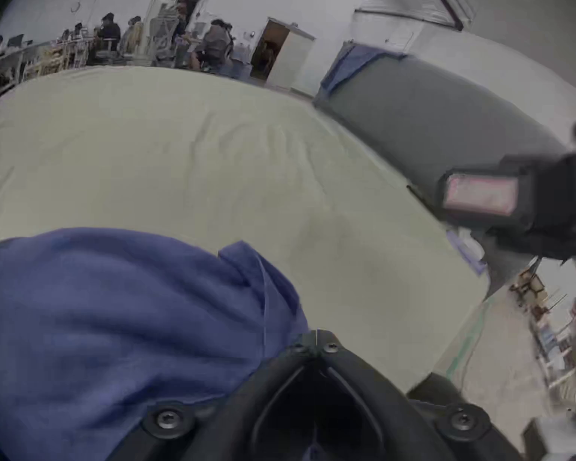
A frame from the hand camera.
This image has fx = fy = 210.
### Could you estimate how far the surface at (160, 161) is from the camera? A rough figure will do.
It's about 10 in away.

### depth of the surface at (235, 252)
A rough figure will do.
Around 6 in.

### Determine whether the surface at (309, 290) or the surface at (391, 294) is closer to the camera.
The surface at (309, 290) is closer to the camera.

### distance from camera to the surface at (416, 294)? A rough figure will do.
Maybe 10 in.

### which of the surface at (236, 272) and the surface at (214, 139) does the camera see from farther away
It's the surface at (214, 139).

